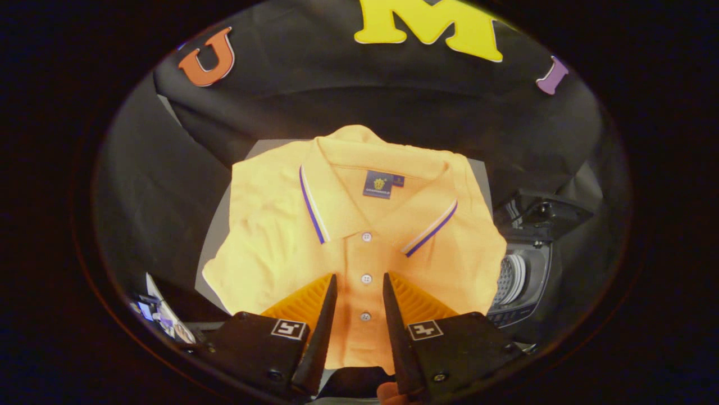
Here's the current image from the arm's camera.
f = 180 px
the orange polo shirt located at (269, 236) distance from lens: 175 mm
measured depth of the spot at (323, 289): 116 mm
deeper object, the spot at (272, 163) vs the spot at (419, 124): the spot at (419, 124)
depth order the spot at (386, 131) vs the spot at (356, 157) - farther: the spot at (386, 131)
